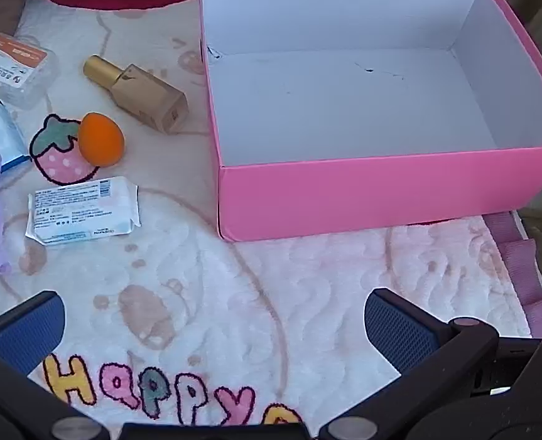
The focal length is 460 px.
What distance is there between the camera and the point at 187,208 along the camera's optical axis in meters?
0.38

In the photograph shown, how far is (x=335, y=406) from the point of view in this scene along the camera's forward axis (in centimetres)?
31.4

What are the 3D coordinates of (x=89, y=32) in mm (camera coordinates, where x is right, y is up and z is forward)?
(-192, 202, 446)

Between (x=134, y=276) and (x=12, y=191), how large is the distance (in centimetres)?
14.3

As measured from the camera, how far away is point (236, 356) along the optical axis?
0.32 metres

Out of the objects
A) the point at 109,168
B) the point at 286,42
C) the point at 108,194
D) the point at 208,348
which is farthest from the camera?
the point at 286,42

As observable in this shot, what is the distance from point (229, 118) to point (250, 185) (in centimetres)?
14.9

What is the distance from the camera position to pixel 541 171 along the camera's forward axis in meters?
0.33

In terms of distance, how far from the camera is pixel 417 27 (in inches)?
17.52

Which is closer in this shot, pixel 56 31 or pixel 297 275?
pixel 297 275

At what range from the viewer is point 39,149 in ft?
1.27

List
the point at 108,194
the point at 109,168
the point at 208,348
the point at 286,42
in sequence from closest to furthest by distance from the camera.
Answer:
the point at 208,348 < the point at 108,194 < the point at 109,168 < the point at 286,42

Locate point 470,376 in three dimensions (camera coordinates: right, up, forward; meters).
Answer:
(0.037, -0.028, 0.076)

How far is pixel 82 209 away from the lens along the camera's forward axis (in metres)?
0.34

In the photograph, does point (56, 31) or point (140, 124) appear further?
point (56, 31)

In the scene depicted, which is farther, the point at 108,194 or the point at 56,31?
the point at 56,31

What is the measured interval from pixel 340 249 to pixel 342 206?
5.1cm

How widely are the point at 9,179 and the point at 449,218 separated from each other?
0.39 metres

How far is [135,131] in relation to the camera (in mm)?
407

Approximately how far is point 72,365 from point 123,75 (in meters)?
0.26

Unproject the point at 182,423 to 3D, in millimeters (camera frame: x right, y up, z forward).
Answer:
(-57, -141, 296)

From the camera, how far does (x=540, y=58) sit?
1.113 feet

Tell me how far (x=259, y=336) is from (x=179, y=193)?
135 mm
